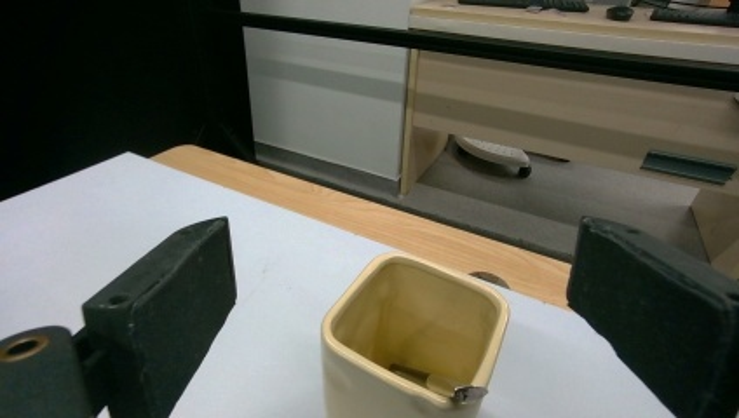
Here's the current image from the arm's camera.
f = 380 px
The distance from the camera to pixel (67, 46) comes out to 3.5 feet.
Measured point to point, pixel (375, 169) and pixel (67, 46) are 3.6 feet apart.
From where the picture was taken, pixel (201, 391) is about 0.9 feet away.
The distance from pixel (659, 164) to pixel (528, 209) is 1.7 feet.
Compared with pixel (220, 46), pixel (528, 209) is farther from the lens by 0.7 feet.
Seen from the camera, pixel (375, 169) lies at a depth of 5.5 feet.
Between pixel (659, 164) and pixel (272, 35), the one lying at greater depth is pixel (272, 35).
Pixel (201, 391) and pixel (272, 35) sit about 5.2 feet from each other.
